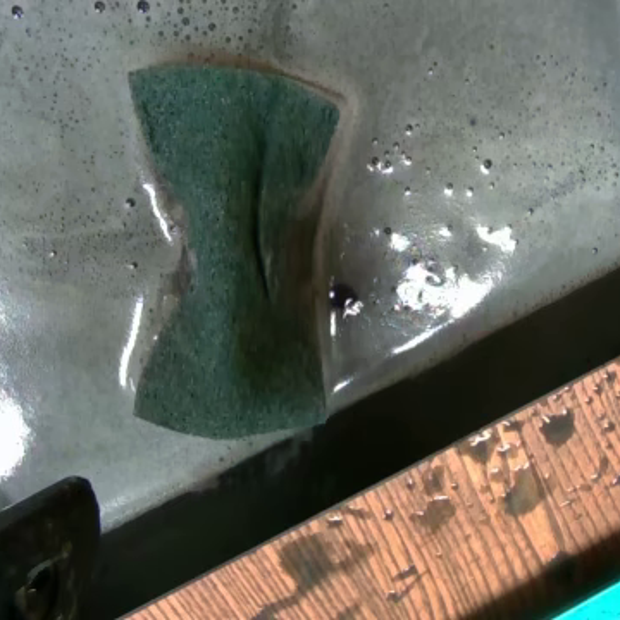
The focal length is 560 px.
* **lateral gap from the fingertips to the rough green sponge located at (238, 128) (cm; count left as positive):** 2.8
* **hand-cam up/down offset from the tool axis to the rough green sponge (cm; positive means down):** -5.4
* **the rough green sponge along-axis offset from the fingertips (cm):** 6.0
